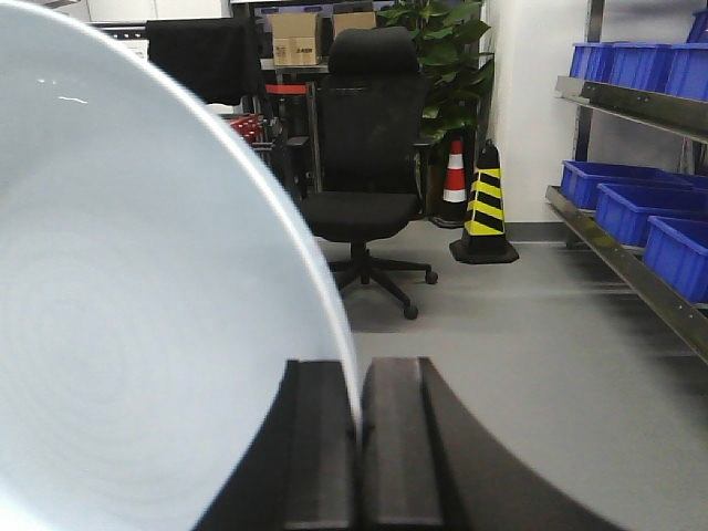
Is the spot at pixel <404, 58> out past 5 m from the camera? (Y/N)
N.
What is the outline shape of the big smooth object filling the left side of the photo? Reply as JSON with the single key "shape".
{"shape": "round"}
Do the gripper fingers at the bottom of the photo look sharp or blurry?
The gripper fingers look blurry.
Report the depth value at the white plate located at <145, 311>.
Around 0.15 m.
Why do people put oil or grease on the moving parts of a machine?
It reduces friction, so the parts move smoothly and wear out more slowly.
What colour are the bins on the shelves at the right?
Blue
